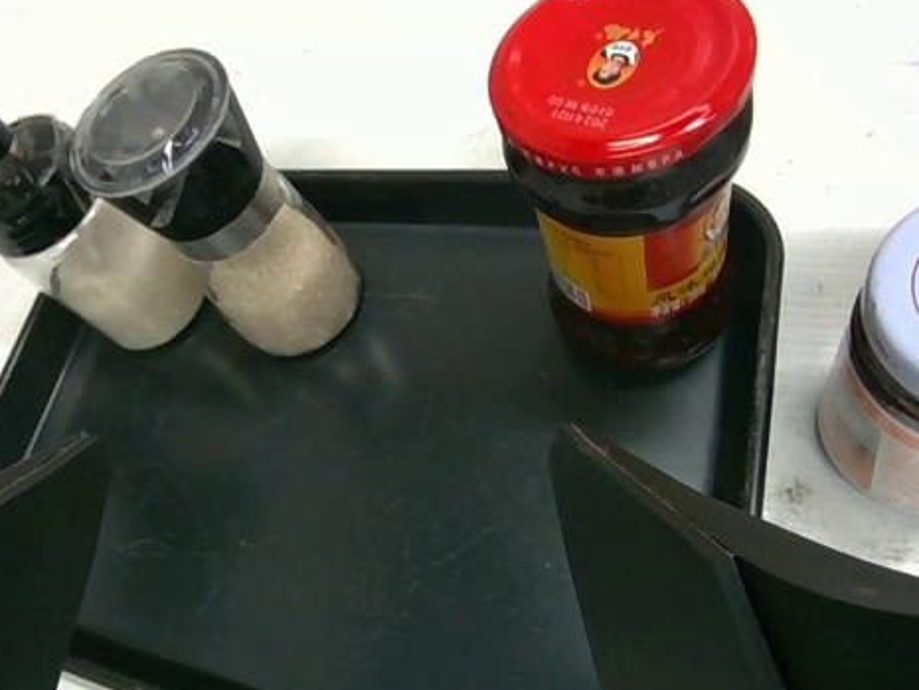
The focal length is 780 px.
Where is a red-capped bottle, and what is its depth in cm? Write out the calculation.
Position in the image: (623, 74)
Edge pixels: (507, 158), (734, 172)
Span in the image = sqrt((734 - 507)**2 + (172 - 158)**2) = 227 px
True span ~ 5.8 cm
Distance from the camera = focal length * true span / span in the image = 780 * 5.8 / 227 = 19.9 cm
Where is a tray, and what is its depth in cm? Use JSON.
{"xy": [331, 578], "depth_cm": 30.5}
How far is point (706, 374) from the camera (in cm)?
28.7
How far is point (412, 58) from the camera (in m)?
0.418
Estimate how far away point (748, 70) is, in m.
0.184
